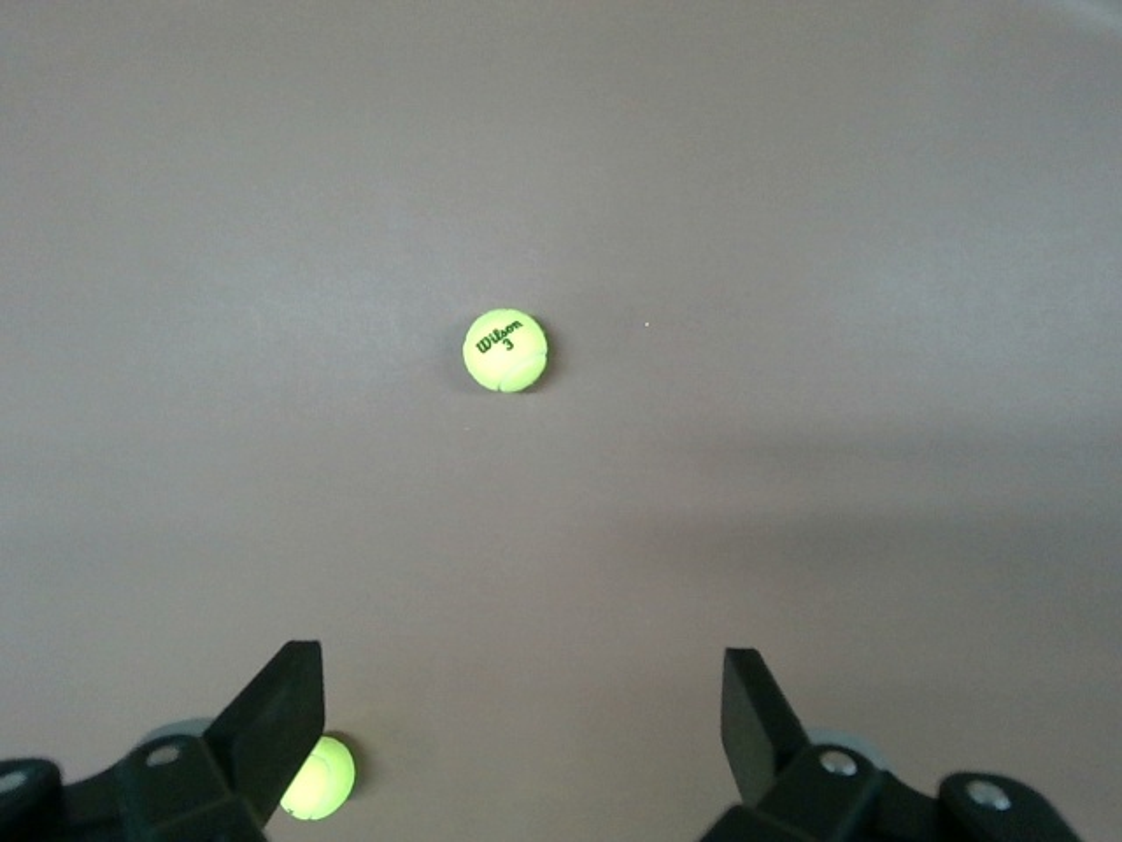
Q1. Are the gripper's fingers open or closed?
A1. The gripper's fingers are open, with a wide gap between them.

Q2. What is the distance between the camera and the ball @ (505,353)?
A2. approx. 53.7 cm

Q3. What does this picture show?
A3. It shows a black two-fingered gripper above a plain grey surface with a pair of tennis balls on it.

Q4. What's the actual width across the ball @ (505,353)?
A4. approx. 7.1 cm

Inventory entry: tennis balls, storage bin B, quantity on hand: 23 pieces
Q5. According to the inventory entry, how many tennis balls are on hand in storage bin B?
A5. 23 pieces

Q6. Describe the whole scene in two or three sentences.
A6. Two yellow-green tennis balls rest on a plain greyish surface. One sits out in the open with printed lettering facing up, while the other is partly hidden behind the left finger of a black gripper. The gripper's two fingers reach in from the bottom of the view.

